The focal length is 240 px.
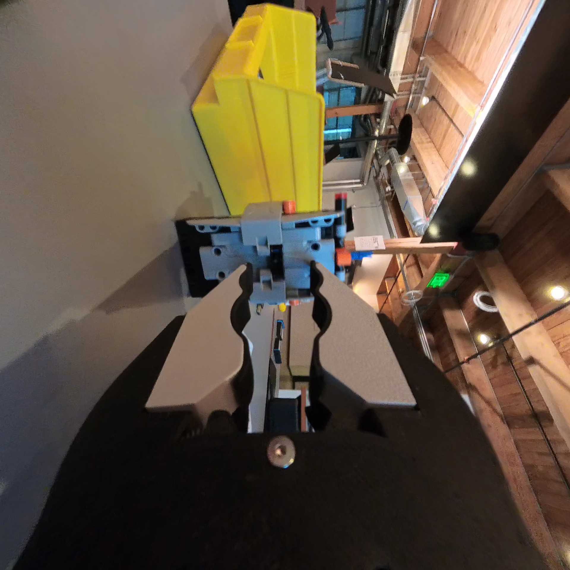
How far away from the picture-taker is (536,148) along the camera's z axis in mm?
2332

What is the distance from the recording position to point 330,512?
1.66 inches

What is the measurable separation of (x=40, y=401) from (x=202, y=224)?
109 mm

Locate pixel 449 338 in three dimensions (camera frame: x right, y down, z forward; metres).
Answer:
(3.131, 1.027, 4.556)

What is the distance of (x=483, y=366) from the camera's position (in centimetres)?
371.7

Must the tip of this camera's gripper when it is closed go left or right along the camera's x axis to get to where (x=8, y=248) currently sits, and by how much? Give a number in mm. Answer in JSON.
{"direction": "left", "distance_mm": 81}

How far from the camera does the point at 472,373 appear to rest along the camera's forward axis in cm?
368.6

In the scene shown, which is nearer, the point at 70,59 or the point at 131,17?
the point at 70,59

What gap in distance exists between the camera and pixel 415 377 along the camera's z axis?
70 millimetres

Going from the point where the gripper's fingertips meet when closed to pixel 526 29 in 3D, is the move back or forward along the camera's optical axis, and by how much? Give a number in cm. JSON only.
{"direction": "forward", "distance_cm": 153.4}

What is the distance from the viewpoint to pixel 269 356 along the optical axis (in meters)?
0.504

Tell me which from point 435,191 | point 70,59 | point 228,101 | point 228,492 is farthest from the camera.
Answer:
point 435,191

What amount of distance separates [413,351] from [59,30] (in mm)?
170

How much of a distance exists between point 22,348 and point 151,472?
64 millimetres

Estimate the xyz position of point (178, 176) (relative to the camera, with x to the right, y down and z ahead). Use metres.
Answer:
(-0.074, -0.075, 0.166)

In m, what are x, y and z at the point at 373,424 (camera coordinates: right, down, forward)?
(0.022, 0.035, 0.061)

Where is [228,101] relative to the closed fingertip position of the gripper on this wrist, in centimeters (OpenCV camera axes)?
(-3.9, -12.0, 2.0)

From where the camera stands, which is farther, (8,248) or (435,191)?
(435,191)

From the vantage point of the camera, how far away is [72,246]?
0.298ft

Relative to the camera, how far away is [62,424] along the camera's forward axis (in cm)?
8.6

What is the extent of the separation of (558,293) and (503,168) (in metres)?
1.413

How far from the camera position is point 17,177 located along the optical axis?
74mm

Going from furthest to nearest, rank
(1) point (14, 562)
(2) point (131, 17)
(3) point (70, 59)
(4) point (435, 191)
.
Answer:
1. (4) point (435, 191)
2. (2) point (131, 17)
3. (3) point (70, 59)
4. (1) point (14, 562)

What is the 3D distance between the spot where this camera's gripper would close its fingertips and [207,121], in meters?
0.133

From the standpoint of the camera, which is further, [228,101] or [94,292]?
[228,101]

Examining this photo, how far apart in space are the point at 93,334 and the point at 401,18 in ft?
23.248

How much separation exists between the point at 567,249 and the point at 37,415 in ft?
12.789
